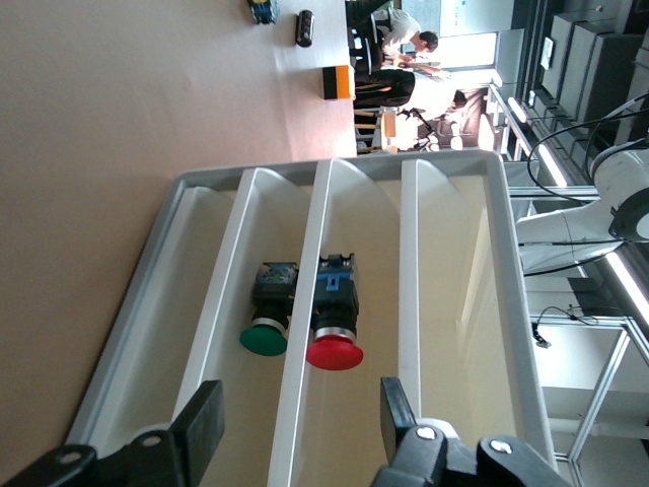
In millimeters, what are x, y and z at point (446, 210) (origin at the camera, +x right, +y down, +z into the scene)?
(101, -32, 334)

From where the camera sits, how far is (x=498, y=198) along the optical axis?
28.7 centimetres

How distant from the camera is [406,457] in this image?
3.96 inches

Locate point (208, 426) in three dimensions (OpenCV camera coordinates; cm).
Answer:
(-4.2, 6.3, 13.8)

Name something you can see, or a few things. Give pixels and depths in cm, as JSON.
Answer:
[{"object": "red-capped button", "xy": [335, 351], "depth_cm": 24.6}, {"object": "green-capped button", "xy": [267, 341], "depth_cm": 31.5}]

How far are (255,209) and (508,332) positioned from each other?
21.4 cm

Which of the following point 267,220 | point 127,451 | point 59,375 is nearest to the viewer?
point 127,451

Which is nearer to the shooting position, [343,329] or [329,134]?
[343,329]

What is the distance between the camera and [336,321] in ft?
0.835

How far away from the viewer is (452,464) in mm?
105

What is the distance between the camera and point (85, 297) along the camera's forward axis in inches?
10.67

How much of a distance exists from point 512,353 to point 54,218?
0.294 metres

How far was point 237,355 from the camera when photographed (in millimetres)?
309

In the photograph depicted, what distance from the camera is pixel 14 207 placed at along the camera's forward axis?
223 millimetres

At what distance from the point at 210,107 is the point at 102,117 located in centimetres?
16.7

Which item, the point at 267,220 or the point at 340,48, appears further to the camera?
the point at 340,48

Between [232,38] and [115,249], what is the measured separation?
327mm

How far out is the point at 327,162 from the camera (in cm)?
30.9
